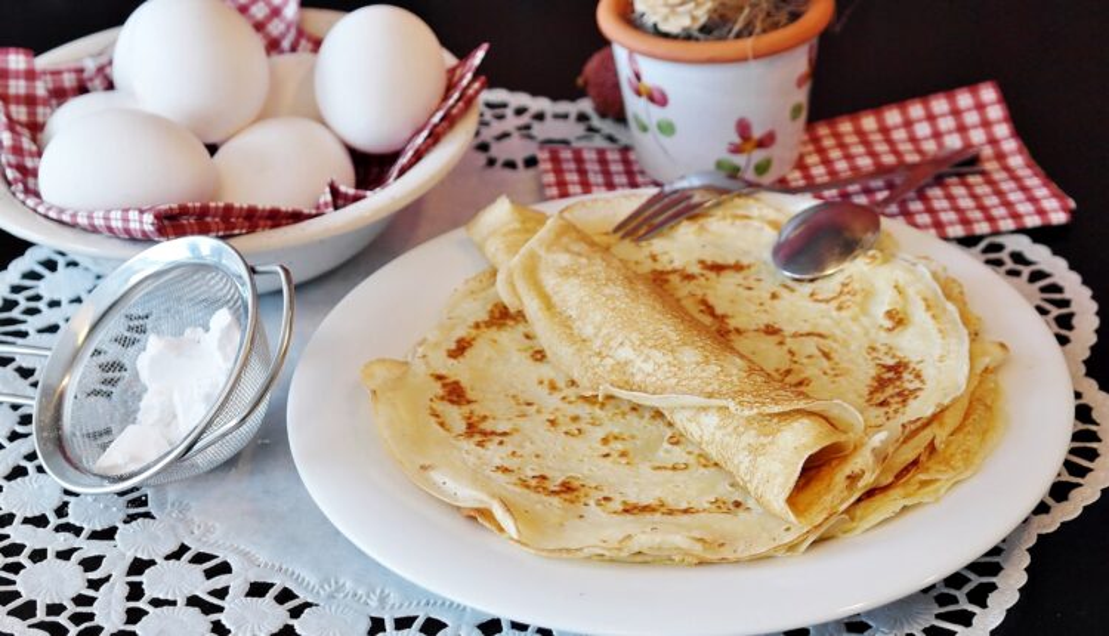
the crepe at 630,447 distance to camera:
63 cm
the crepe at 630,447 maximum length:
20 cm
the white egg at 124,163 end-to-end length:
6 cm
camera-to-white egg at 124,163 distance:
69 cm
